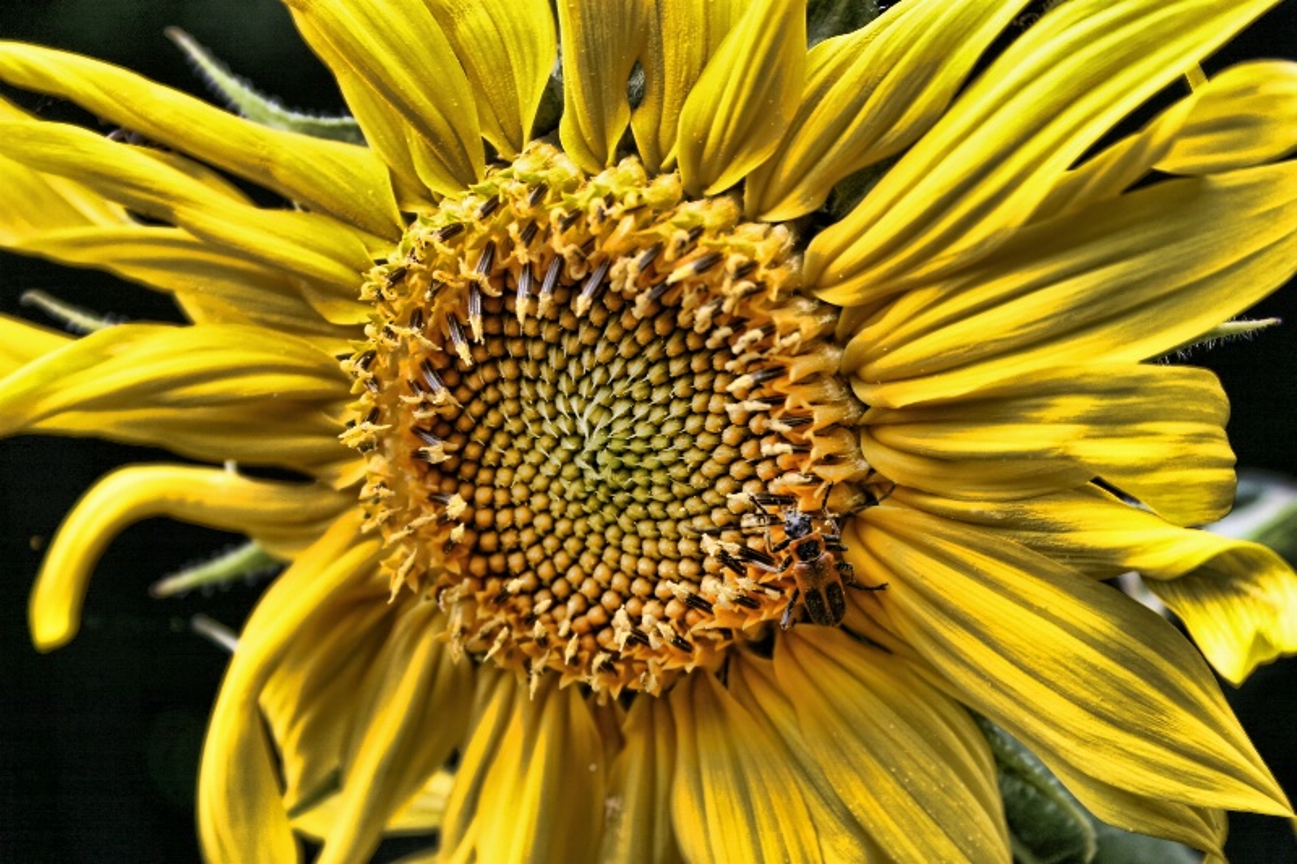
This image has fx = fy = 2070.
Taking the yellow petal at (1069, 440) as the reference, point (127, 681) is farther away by nine centimetres.
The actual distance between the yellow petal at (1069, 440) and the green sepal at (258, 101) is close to nine centimetres.
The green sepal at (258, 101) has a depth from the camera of twenty-one centimetres.
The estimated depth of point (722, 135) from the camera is nineteen centimetres.
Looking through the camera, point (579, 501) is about twenty-one centimetres away.
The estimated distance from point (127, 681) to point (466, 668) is seven centimetres.
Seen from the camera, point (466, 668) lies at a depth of twenty-two centimetres.
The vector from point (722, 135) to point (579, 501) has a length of four centimetres.
